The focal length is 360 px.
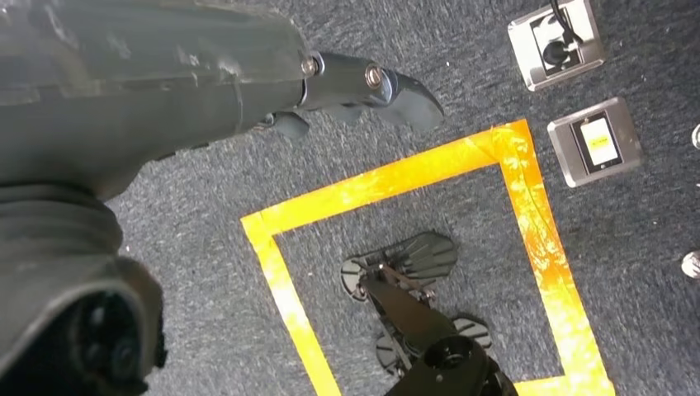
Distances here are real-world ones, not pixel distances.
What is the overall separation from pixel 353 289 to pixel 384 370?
0.166 meters

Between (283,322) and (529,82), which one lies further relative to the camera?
(283,322)

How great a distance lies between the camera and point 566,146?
482 mm

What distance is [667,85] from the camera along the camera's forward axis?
44.4 cm

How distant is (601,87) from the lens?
46.0 centimetres

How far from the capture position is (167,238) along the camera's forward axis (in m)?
0.682

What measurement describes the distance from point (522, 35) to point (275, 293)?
0.565 meters

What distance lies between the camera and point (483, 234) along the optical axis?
1.757 ft

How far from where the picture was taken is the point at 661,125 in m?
0.455

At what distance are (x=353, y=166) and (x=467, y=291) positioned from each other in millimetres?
268

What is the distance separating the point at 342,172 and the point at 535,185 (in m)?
0.283

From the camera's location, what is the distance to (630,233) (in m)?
0.491

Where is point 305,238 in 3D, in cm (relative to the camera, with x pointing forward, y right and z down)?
(60.9, -7.6, 7.4)

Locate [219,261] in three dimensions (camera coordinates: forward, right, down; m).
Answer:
(0.665, -0.245, 0.123)

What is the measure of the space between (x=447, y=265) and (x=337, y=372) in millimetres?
301

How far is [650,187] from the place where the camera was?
473mm

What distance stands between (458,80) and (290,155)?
0.283 metres

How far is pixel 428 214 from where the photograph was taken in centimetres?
54.9

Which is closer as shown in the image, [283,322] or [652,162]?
[652,162]

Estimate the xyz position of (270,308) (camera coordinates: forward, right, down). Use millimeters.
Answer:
(662, -149, 212)
